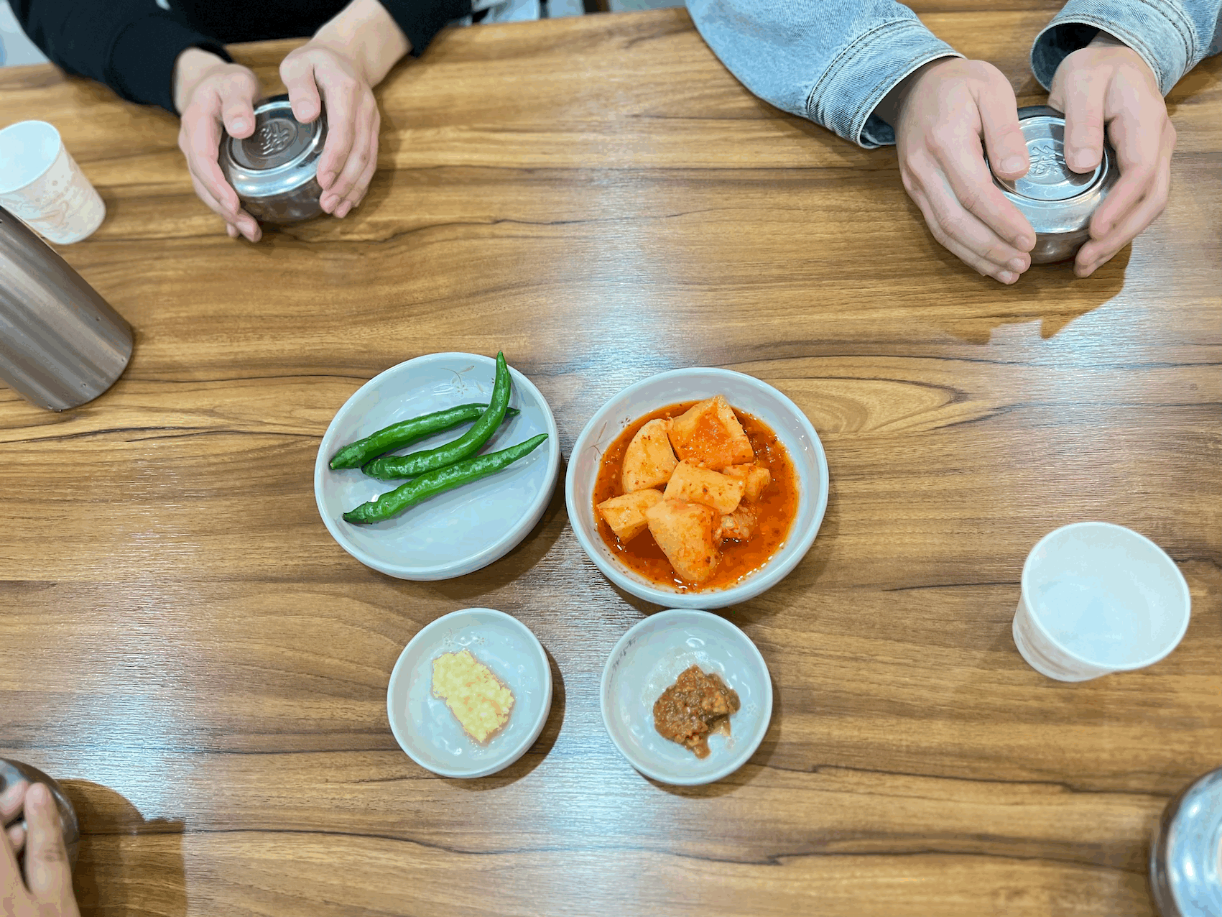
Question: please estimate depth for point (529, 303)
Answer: around 23.5 inches

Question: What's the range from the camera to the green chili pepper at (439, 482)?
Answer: around 20.9 inches

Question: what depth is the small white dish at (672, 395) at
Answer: around 21.0 inches

